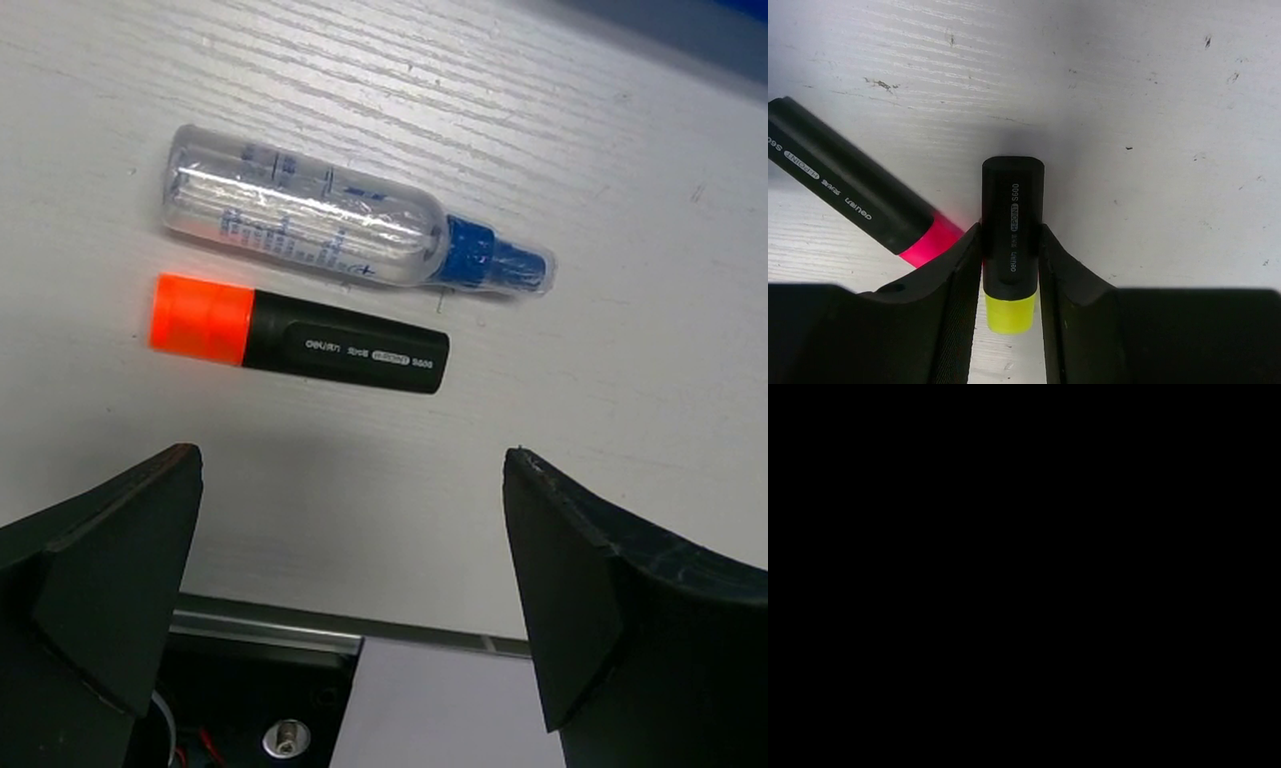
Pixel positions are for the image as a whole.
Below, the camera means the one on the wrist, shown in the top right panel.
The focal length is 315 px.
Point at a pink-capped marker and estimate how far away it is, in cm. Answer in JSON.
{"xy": [857, 201], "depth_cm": 12.5}
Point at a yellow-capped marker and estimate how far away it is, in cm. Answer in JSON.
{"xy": [1012, 193], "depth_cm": 12.2}
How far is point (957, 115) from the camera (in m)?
0.116
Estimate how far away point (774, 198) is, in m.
0.143
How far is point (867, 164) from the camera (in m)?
0.127
